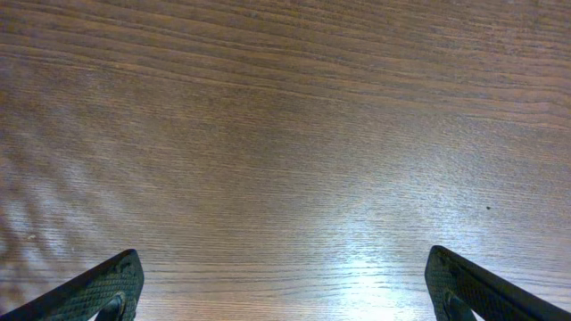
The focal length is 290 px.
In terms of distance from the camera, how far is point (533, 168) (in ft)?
0.73

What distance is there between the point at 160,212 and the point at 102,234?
0.05 m

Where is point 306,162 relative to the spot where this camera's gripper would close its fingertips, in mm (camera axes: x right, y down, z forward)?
(16, -32, 110)

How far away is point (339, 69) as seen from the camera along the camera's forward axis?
0.18m

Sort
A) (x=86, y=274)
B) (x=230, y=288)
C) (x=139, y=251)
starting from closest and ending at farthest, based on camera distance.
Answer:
(x=86, y=274)
(x=139, y=251)
(x=230, y=288)

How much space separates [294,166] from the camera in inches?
8.08

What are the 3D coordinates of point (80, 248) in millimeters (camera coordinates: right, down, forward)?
(-152, 65, 213)

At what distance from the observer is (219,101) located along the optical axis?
0.18 metres

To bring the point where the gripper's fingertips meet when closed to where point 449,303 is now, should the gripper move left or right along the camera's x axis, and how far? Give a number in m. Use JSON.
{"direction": "right", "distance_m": 0.048}

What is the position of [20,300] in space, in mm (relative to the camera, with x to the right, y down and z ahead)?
(-206, 109, 224)

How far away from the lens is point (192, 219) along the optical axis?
8.37 inches

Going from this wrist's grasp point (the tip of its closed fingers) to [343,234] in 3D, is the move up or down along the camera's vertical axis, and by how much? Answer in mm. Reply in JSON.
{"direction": "down", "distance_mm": 24}

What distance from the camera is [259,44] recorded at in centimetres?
17.5

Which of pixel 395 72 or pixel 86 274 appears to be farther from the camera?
pixel 395 72

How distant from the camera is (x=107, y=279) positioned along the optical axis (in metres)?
0.08

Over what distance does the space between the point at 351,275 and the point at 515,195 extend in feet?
0.48

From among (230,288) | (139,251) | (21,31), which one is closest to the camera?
(21,31)

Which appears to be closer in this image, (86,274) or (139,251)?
(86,274)

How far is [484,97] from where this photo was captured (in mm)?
200

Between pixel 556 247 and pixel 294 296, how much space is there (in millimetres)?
237

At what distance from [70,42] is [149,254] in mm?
152

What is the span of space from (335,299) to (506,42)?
9.16 inches

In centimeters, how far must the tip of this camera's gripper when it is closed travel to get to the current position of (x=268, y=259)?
14.4

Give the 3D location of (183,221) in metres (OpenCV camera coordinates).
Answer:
(-0.075, 0.045, 0.213)

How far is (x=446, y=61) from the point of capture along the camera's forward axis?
18.9cm

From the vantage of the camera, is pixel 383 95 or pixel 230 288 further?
pixel 230 288

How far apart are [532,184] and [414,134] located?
4.54 inches
